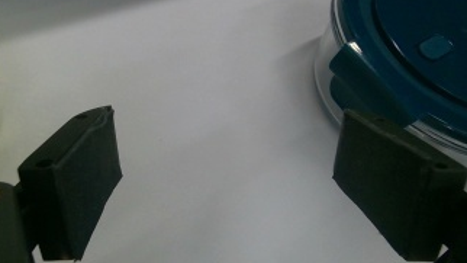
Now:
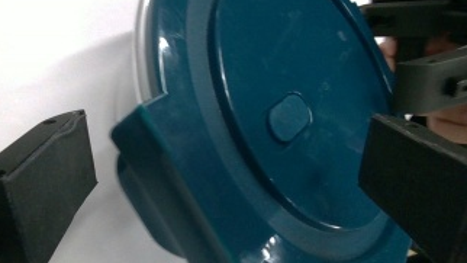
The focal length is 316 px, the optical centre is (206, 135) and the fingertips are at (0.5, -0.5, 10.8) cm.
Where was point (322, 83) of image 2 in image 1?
[462, 28]
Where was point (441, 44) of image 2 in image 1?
out of view
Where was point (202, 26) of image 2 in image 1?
[368, 10]
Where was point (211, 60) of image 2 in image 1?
[376, 24]
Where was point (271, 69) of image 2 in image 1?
[418, 23]
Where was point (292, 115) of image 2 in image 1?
[437, 46]
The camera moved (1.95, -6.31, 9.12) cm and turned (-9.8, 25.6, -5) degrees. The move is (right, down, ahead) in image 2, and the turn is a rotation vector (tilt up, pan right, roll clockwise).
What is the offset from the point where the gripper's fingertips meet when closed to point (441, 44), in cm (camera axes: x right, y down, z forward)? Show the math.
In image 1: out of view, so can't triangulate
Depth by eye ~ 18.7 cm
Right of the camera ~ 14.1 cm
Down from the camera ~ -5.5 cm
From the fingertips = (right, down, depth) - fingertips = (14.1, -5.5, 18.7) - (0.5, -0.5, 10.8) = (13.6, -5.0, 7.9) cm
Between the fingers? no
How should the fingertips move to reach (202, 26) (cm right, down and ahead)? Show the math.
In image 1: (368, 10)
Lens distortion: small
Without the rotation = (368, 10) rotated by (9.8, -25.6, 5) degrees = (232, -29)
Shift in y = -29 - 26 = -55 px
Pixels from centre = -29 - 135 = -164 px
Depth = (focal length * move down - pixels from centre * move ahead) / shift = (316 * (-6.31) - (-164) * 9.12) / (-55) = (-1993.96 - (-1495.68)) / (-55) = -498.28 / (-55) = 9.1 cm
Right of the camera = (x - centre x) * depth / focal length = (202 - 206) * 9.1 / 316 = -0.1 cm
Down from the camera = (y - centre y) * depth / focal length = (26 - 135) * 9.1 / 316 = -3.1 cm
From the fingertips = (right, down, depth) - fingertips = (-0.1, -3.1, 9.1) - (0.5, -0.5, 10.8) = (-0.6, -2.6, -1.7) cm
Between the fingers? no
